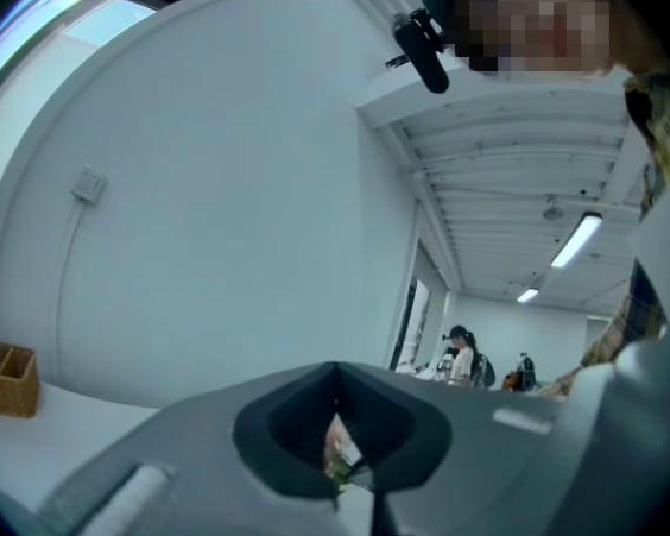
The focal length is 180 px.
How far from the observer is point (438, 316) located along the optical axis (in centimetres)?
394.1

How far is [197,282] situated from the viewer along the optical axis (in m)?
0.49

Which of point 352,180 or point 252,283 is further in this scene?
point 352,180

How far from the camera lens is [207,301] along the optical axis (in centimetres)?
51.6

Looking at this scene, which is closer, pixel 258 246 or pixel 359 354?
pixel 258 246

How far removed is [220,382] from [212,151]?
843mm

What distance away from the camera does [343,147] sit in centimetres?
94.6

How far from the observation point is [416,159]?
1461 mm

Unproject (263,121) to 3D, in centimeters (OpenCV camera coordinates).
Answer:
(-28.9, -60.8, 59.3)

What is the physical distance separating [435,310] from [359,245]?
11.284 ft

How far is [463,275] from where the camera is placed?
12.742 ft

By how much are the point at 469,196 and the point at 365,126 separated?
1.48m

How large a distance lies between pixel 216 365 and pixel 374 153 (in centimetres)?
154.9

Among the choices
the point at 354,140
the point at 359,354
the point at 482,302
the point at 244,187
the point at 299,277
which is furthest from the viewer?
the point at 482,302

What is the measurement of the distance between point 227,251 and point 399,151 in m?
1.49

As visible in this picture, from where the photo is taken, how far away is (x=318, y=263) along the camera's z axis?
0.87 metres

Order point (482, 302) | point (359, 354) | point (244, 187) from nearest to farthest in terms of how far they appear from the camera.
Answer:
point (244, 187), point (359, 354), point (482, 302)

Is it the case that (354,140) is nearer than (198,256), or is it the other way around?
(198,256)

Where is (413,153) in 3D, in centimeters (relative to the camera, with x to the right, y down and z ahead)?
(72.7, -105.0, 142.8)

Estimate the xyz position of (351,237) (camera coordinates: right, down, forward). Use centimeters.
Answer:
(9.5, -18.2, 104.3)

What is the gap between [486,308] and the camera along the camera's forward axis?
398.4cm

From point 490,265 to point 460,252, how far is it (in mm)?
779

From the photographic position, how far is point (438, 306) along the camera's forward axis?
12.509 ft
